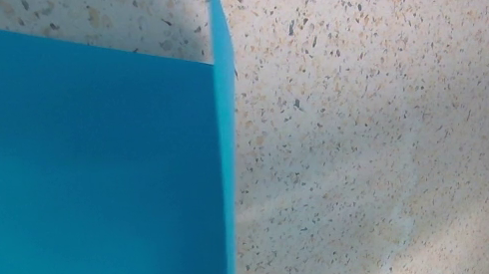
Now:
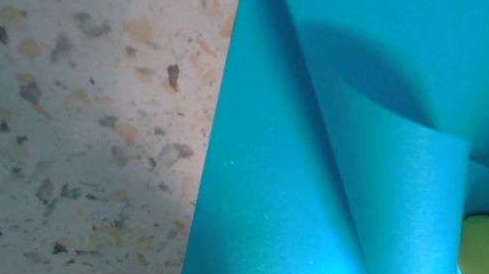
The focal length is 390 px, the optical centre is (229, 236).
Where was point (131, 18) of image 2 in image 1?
out of view
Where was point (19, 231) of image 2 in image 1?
out of view
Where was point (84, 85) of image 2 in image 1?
out of view
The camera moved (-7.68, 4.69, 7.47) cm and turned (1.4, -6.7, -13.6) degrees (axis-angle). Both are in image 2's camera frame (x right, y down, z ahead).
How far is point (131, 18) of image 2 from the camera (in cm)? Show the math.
Match in image 1: out of view, so can't triangulate
Depth by eye ≈ 5.4 cm
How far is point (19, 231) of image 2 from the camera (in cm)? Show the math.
Match in image 1: out of view, so can't triangulate
Depth by eye ≈ 5.9 cm
